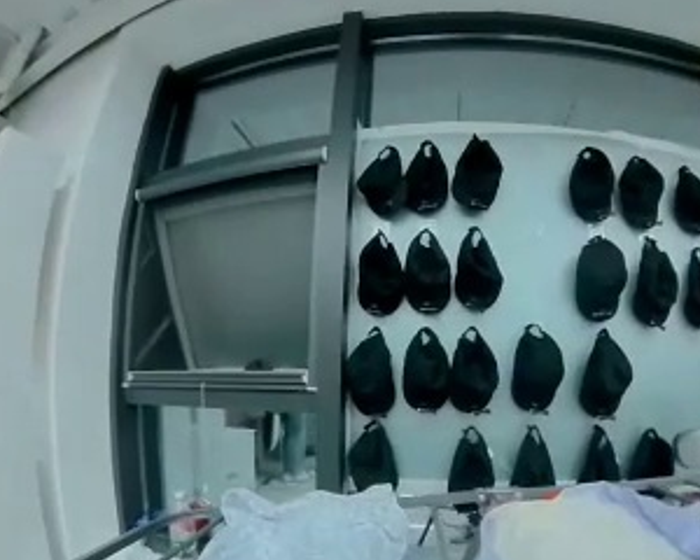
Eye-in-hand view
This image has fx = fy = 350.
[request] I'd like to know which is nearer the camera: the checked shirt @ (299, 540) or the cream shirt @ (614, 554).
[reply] the cream shirt
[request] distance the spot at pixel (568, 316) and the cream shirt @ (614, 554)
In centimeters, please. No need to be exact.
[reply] 82cm
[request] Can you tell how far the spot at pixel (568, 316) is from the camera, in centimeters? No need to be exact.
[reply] 98cm
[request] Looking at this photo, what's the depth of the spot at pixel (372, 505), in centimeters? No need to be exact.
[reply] 51cm
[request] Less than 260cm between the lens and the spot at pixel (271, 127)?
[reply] yep
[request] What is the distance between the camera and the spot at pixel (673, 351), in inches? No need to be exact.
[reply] 34in
